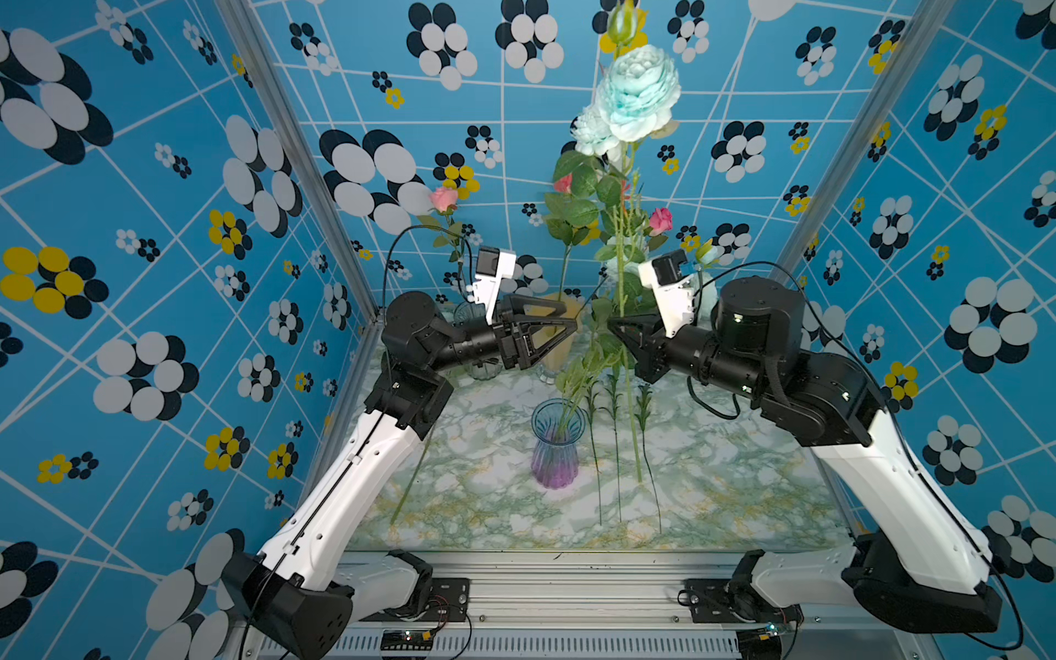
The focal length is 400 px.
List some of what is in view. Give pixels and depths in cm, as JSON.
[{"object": "purple tinted glass vase", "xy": [559, 424], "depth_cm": 78.0}, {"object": "small pink rose stem", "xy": [661, 220], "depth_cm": 78.8}]
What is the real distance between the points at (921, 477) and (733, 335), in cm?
21.0
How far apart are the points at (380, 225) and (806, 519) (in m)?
1.196
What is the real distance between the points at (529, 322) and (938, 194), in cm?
77.7
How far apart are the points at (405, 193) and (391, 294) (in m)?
0.358
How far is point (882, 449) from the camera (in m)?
0.365
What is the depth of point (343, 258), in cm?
108.3
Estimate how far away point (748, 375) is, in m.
0.412
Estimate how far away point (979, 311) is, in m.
0.640
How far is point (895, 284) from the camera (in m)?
0.796
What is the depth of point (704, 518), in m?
0.850
